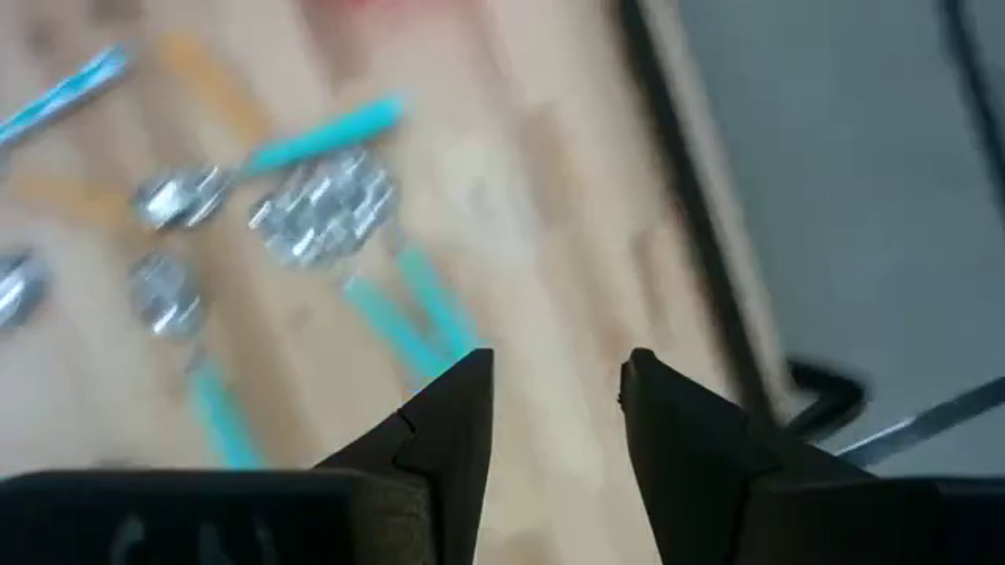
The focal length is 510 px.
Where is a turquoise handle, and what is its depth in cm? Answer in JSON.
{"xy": [374, 118], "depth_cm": 36.4}
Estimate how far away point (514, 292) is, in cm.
38.7
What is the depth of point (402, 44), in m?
0.37
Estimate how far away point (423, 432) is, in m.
0.07
